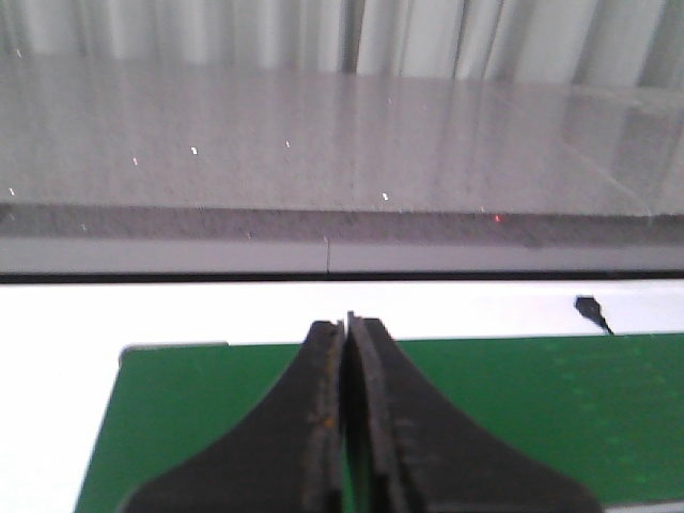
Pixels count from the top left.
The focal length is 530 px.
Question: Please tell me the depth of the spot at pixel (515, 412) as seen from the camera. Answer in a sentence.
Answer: The spot at pixel (515, 412) has a depth from the camera of 375 mm.

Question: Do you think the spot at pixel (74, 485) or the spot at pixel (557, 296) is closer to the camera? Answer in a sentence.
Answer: Between the spot at pixel (557, 296) and the spot at pixel (74, 485), the nearer to the camera turns out to be the spot at pixel (74, 485).

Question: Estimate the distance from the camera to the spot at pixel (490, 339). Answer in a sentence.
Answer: The spot at pixel (490, 339) has a depth from the camera of 442 mm.

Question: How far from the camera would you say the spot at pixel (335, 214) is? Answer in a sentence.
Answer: The estimated depth of the spot at pixel (335, 214) from the camera is 579 mm.

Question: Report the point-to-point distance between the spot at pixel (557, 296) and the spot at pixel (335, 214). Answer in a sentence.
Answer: The straight-line distance between the spot at pixel (557, 296) and the spot at pixel (335, 214) is 288 mm.

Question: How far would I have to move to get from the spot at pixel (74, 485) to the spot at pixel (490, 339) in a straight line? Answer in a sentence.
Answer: A straight line from the spot at pixel (74, 485) to the spot at pixel (490, 339) would be 334 mm long.

